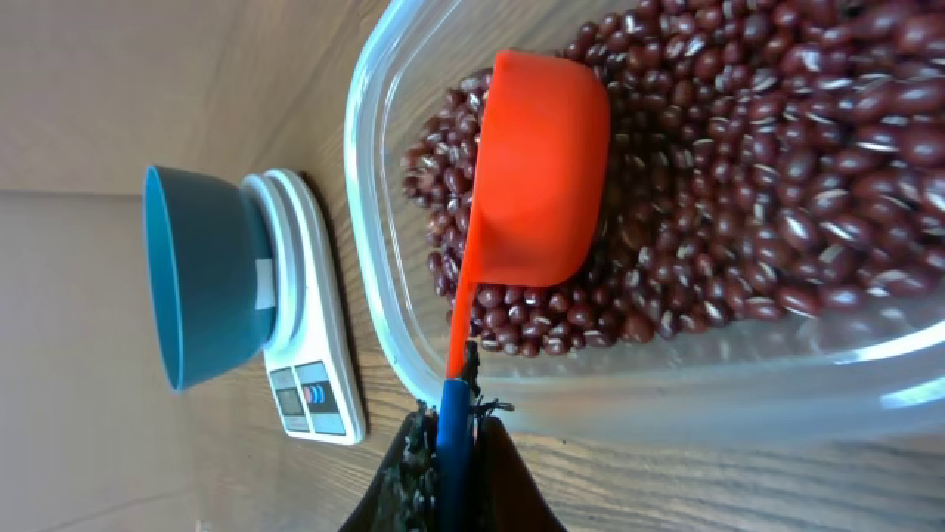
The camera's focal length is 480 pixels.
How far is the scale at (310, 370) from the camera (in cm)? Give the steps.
Real span ≈ 21.3 cm
Edge pixels: (271, 170), (324, 441)
Span in the image = √((324 − 271)² + (441 − 170)²) = 276 px
Distance = focal length × real span ÷ span in the image = 480 × 21.3 ÷ 276 = 37.0 cm
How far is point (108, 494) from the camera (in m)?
0.912
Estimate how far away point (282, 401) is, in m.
0.424
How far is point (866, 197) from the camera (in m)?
0.088
